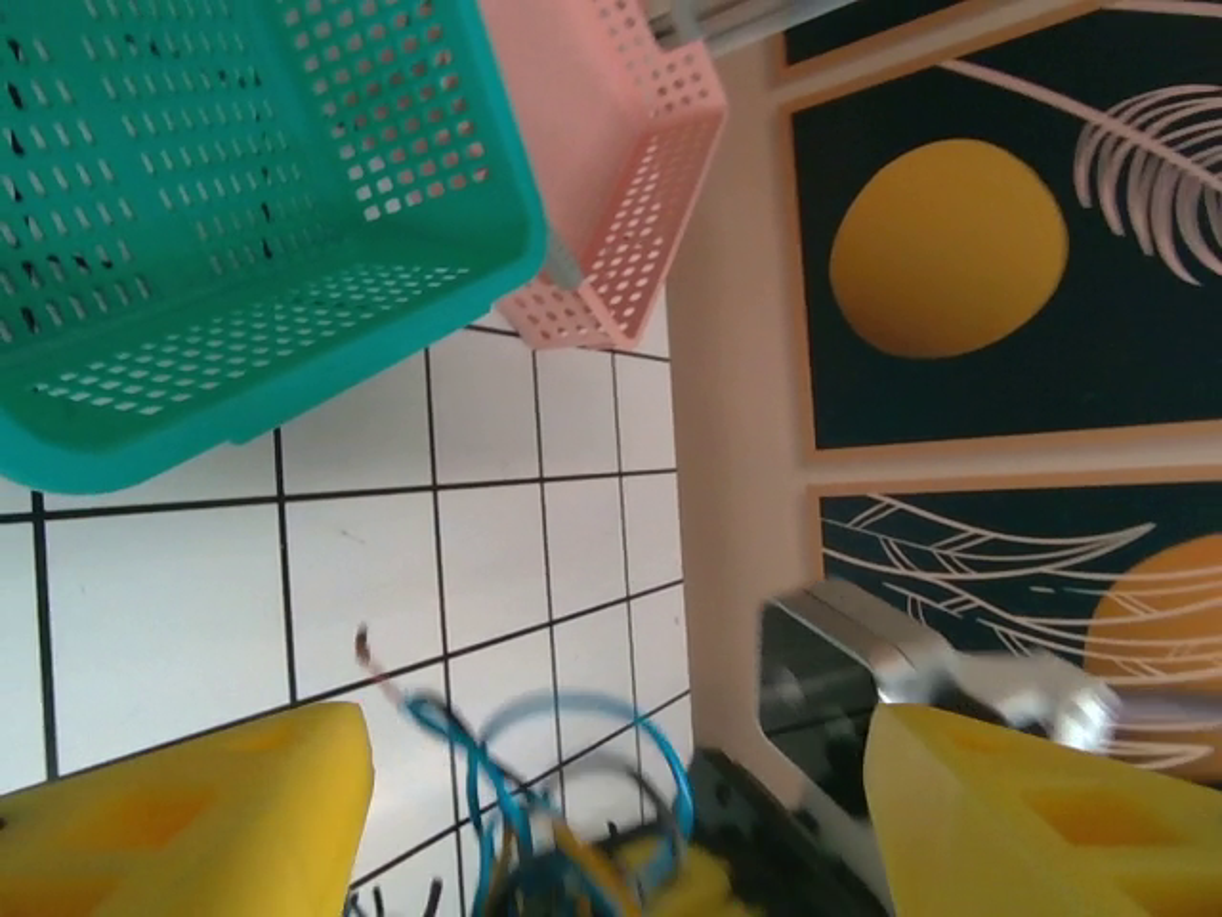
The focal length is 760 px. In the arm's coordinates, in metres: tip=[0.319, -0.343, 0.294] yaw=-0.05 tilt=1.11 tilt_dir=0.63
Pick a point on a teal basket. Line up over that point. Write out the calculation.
Teal basket: pixel (230, 211)
Spot straight below the gripper: left of the image
Offset right in the image: about 0.099 m
Offset up in the image: about 0.184 m
Image right, in the arm's axes = (cos(yaw), sin(yaw)) = (cos(-0.05), sin(-0.05)) = (0.999, -0.050)
Image up, in the arm's axes = (-sin(yaw), cos(yaw)) = (0.050, 0.999)
Move = offset right * image right + offset up * image up = 0.099 * (0.999, -0.050) + 0.184 * (0.050, 0.999) = (0.108, 0.179) m
Target = tip + move = (0.319, -0.343) + (0.108, 0.179) = (0.427, -0.164) m
Distance to move = sqrt(0.108^2 + 0.179^2) = 0.209 m
Lined up to begin with (within 0.02 m)? 0.209 >= 0.02, so no
